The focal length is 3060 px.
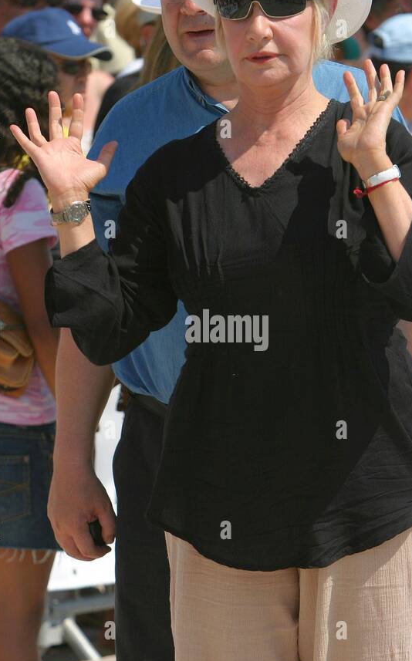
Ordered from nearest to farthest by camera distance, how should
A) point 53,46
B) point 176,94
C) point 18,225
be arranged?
point 176,94
point 18,225
point 53,46

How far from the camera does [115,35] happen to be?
15624 mm

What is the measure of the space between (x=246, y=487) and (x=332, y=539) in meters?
0.19

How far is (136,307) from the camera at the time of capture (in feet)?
18.7

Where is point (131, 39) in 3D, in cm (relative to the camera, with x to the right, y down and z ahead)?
(-34, -133, 1402)

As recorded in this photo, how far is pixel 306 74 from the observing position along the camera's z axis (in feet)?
18.2

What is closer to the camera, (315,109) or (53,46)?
(315,109)

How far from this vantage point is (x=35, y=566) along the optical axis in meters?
8.20

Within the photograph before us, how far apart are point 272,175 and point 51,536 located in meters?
2.83

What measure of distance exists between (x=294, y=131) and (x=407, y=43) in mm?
7631

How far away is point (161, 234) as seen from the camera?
5.68 metres

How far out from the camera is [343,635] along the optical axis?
213 inches

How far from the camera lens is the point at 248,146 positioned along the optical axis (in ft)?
18.3

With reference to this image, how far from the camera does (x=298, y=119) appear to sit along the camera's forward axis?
5562 mm

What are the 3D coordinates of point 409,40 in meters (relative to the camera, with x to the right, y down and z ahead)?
(0.87, -1.24, 13.10)

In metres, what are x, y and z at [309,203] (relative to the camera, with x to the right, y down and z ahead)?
(0.18, -0.22, 5.38)

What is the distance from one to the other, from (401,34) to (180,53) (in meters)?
6.76

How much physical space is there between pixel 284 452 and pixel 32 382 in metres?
2.91

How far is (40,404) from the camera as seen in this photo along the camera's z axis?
27.0 feet

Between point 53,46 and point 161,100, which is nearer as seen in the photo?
point 161,100

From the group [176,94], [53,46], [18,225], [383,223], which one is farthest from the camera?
[53,46]

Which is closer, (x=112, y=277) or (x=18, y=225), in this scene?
(x=112, y=277)

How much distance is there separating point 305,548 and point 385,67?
863 millimetres
